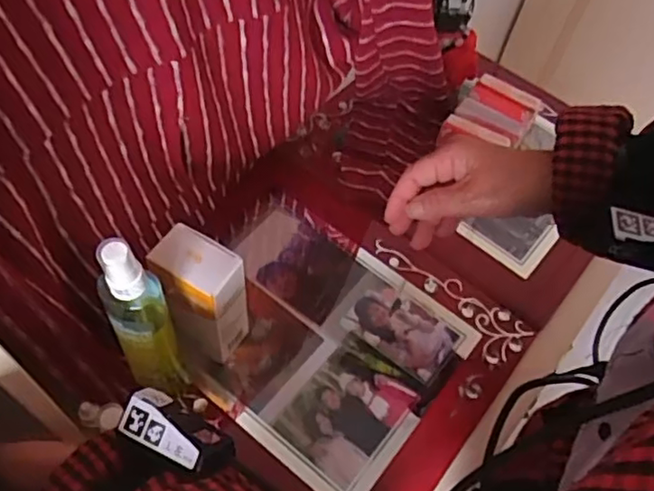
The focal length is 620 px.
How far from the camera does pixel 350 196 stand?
660 mm

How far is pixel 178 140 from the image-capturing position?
51.4cm

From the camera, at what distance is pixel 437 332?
0.594 m

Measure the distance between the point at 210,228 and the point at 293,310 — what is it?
13.3 cm

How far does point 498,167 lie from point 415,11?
23.1cm

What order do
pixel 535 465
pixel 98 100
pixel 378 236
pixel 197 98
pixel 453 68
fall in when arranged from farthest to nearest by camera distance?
pixel 453 68
pixel 378 236
pixel 197 98
pixel 98 100
pixel 535 465

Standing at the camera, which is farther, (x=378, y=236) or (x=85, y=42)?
(x=378, y=236)

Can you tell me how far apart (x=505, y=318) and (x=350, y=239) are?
0.174 m

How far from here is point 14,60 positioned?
1.151 ft

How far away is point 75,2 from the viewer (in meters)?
0.366

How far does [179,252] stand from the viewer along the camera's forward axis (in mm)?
461

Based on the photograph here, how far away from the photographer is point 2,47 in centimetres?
33.8

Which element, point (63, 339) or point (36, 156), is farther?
point (63, 339)

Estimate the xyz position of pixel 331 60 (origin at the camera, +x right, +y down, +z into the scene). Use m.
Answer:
(0.005, -0.183, 0.614)

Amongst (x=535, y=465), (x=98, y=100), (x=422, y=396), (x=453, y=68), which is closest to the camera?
(x=535, y=465)

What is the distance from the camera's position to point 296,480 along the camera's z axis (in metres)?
0.511

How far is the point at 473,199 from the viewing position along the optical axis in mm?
427

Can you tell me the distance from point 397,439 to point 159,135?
0.325 m

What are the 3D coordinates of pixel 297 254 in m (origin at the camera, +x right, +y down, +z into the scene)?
(-0.030, 0.009, 0.625)

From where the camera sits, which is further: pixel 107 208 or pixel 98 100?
pixel 107 208

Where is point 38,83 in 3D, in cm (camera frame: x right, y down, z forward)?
(-17.6, -9.9, 37.6)

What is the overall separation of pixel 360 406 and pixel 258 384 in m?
0.093

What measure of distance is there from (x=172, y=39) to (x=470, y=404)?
39.1 cm
